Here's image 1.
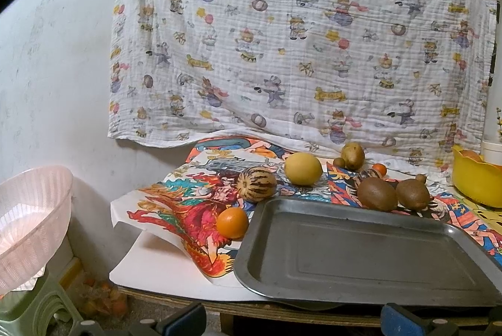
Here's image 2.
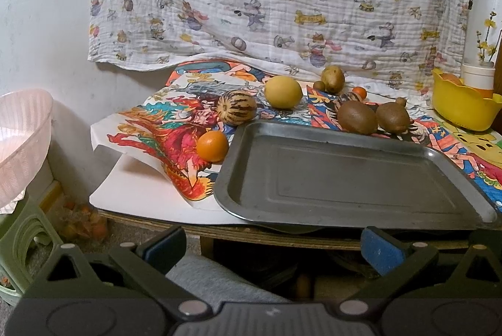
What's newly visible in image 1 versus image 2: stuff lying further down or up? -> Up
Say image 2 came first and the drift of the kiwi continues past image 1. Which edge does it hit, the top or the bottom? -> The bottom
